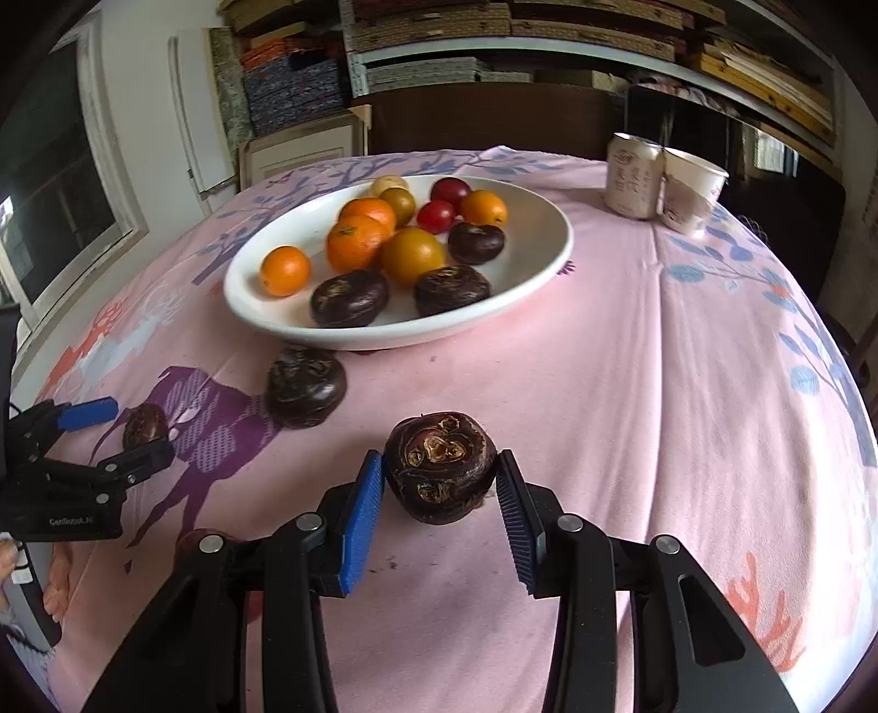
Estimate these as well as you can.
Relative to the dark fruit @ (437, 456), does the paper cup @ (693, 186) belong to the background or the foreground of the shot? The background
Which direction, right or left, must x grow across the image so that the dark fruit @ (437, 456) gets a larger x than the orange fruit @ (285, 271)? Right
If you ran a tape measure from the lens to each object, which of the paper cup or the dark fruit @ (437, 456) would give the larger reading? The paper cup
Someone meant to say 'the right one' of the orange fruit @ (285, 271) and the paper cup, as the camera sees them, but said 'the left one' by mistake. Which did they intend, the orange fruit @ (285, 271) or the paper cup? The paper cup
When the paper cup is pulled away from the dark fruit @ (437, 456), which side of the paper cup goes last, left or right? Left
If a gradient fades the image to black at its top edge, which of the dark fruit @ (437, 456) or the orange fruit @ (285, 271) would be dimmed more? The orange fruit
